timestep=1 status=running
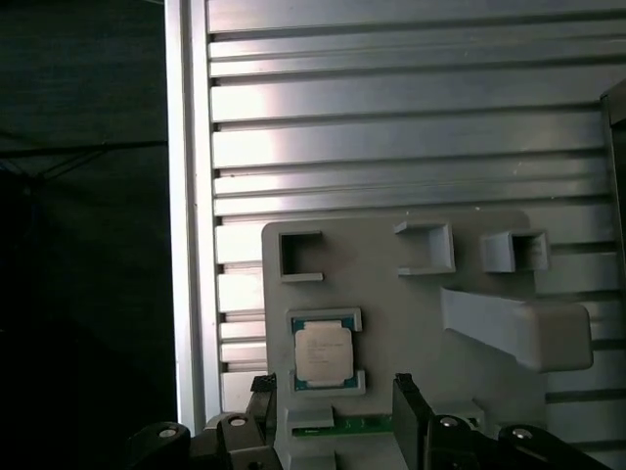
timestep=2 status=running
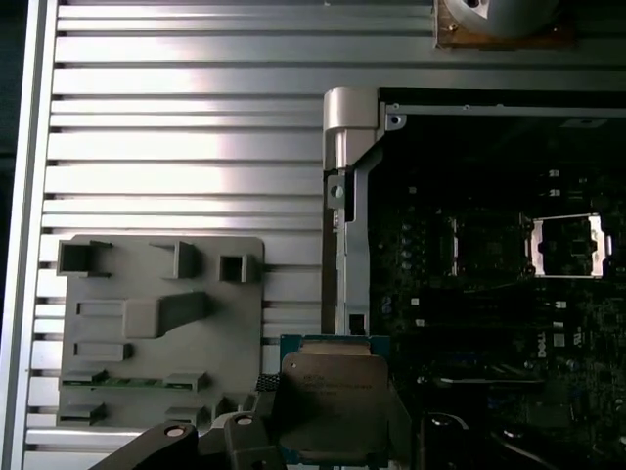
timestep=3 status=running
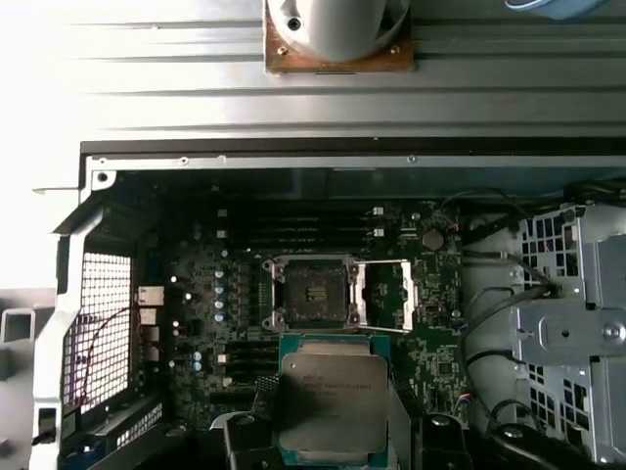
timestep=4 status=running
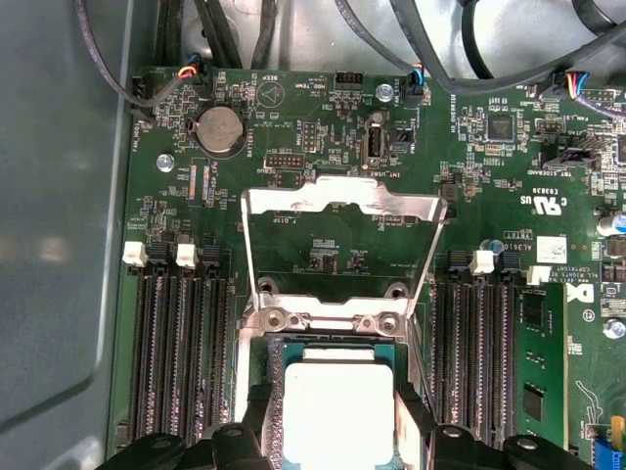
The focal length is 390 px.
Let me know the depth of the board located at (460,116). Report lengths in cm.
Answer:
17.1 centimeters
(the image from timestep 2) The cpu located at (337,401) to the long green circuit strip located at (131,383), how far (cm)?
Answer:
33.5 centimeters
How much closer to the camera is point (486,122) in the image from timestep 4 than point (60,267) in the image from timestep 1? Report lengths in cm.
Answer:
100.1 centimeters
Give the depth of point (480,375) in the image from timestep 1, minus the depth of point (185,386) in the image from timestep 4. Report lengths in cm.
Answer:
14.7 centimeters
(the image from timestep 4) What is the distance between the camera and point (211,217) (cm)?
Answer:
16.7 centimeters
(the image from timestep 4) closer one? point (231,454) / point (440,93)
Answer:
Point (231,454)
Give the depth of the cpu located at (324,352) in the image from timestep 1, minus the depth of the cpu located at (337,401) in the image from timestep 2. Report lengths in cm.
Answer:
14.1 centimeters
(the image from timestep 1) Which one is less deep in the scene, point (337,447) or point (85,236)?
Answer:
Point (337,447)
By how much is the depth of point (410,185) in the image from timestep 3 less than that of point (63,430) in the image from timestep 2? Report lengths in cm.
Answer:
8.6 centimeters
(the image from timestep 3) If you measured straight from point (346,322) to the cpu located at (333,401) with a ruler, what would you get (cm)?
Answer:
22.0 centimeters
